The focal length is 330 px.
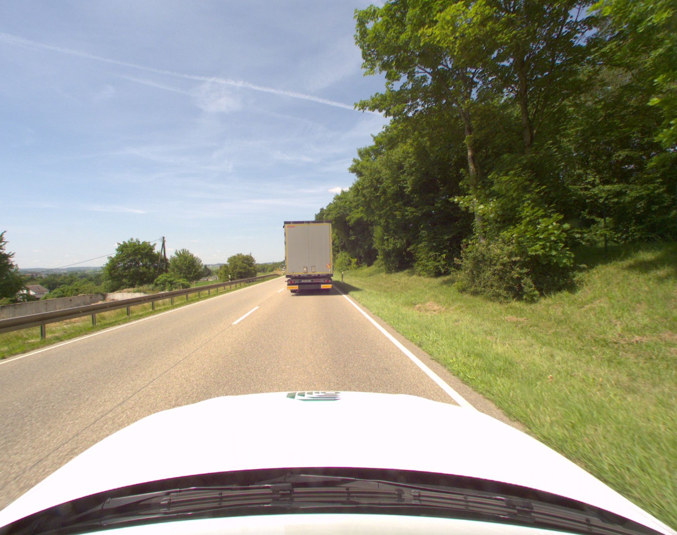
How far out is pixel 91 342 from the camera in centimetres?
758

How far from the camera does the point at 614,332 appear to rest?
7.12 metres

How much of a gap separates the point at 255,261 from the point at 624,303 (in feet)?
143

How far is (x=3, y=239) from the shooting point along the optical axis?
141 ft

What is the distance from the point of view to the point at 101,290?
46.7m

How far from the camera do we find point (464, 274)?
47.3 feet

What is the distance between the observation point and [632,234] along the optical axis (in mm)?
18202

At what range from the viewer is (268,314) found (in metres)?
10.6

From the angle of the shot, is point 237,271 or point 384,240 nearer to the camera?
point 384,240

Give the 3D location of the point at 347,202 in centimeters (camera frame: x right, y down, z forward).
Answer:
(118, -968, 5057)

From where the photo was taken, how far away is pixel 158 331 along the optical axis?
8.46 m

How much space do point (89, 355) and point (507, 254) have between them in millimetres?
12273

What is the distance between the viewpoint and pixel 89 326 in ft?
36.4

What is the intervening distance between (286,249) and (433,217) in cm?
1232

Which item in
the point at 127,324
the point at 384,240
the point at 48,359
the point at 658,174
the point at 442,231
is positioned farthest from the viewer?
the point at 384,240

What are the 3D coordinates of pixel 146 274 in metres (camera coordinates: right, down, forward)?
(-27.57, 0.97, 45.20)

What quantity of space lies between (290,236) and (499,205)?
9.35m

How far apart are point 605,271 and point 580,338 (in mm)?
6550

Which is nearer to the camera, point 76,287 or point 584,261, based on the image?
point 584,261

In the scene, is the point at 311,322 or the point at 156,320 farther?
the point at 156,320

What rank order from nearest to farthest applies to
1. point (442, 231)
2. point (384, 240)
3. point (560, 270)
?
point (560, 270), point (442, 231), point (384, 240)

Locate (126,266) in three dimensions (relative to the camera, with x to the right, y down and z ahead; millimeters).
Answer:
(-33274, -184, 48942)

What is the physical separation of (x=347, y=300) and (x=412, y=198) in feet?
40.4
